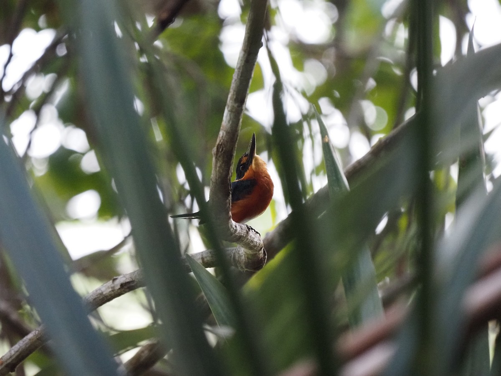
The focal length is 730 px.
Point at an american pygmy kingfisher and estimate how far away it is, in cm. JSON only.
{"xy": [247, 187], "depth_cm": 67.2}
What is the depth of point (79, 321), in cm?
25.7
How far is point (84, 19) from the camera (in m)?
0.26
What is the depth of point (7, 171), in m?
0.26
